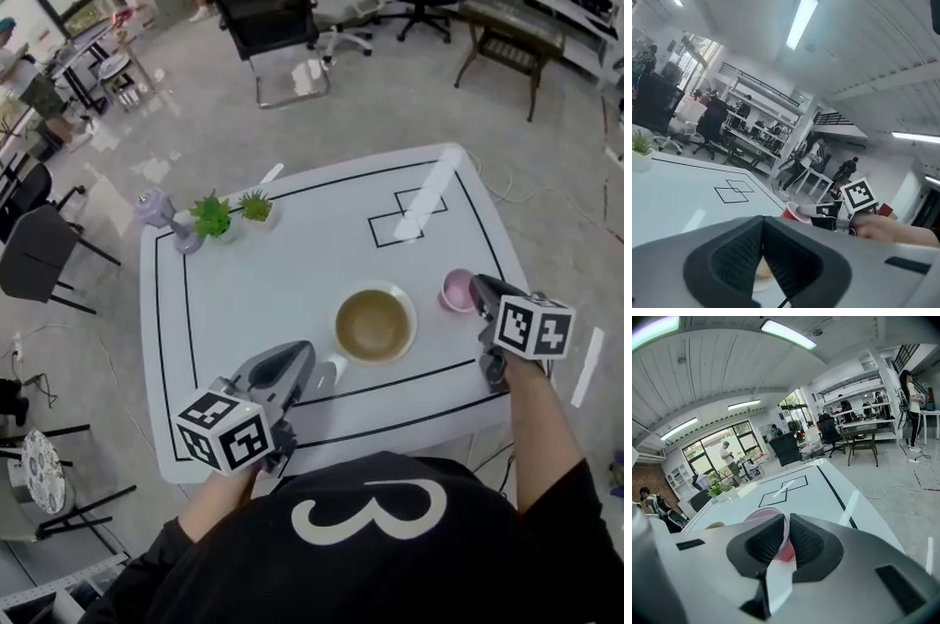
**Question:** If I'm looking through this camera, how far away is the spot at pixel (795, 68)? In centimetres, please. No need to be exact. Answer in JSON.
**Answer:** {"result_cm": 331}

**Question:** What's the distance from my viewpoint to the spot at pixel (845, 94)? In centimetres, please. No need to be exact. Answer in JSON.
**Answer:** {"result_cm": 324}

**Question:** is the spot at pixel (828, 64) more distant from the lens than the spot at pixel (849, 221)
Answer in JSON.
**Answer:** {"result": true}

**Question:** Compare the depth of the spot at pixel (764, 174) and the spot at pixel (655, 110). Which is farther? Answer in JSON.
**Answer:** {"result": "spot at pixel (764, 174)"}

**Question:** Give me the depth of the spot at pixel (639, 93). In centimetres, please. No need to be exact. Answer in JSON.
**Answer:** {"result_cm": 85}

